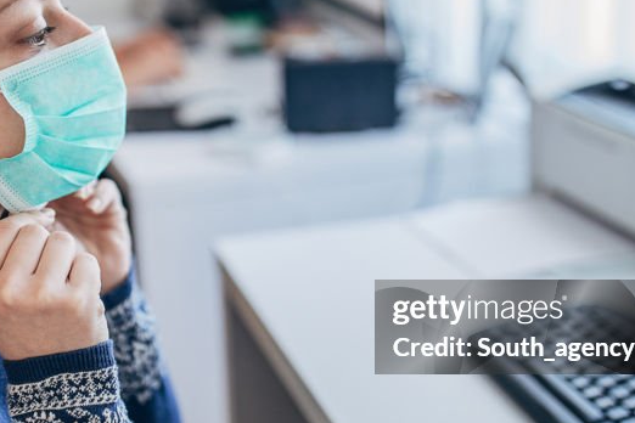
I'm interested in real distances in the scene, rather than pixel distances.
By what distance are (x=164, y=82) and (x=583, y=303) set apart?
1189mm

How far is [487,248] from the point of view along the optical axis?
1257mm

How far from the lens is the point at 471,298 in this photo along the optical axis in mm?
1126

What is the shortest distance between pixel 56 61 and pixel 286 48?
1.40 metres

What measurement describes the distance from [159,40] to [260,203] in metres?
0.71

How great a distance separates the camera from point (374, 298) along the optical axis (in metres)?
1.16

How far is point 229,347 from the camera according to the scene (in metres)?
1.39

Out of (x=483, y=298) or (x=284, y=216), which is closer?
(x=483, y=298)

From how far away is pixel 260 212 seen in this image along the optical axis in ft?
5.09

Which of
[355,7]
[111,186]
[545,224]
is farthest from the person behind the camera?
[355,7]

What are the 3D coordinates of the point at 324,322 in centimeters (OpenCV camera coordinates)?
(1, 12, 112)

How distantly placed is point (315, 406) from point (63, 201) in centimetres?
33

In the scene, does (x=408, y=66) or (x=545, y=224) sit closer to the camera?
(x=545, y=224)

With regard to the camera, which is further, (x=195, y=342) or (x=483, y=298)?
(x=195, y=342)

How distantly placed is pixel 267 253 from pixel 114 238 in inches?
11.9

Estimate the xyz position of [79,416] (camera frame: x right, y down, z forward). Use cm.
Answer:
(-18, 16, 76)

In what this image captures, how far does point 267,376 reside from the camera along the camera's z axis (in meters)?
1.43

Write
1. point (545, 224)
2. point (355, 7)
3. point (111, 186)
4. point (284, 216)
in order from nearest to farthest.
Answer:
point (111, 186)
point (545, 224)
point (284, 216)
point (355, 7)

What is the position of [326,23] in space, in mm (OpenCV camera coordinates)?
(22, -471, 2477)

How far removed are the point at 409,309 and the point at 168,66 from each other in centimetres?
107

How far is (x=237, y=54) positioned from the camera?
89.5 inches

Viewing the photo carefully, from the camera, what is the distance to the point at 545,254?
123 centimetres

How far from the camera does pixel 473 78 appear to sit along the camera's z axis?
1.94 m
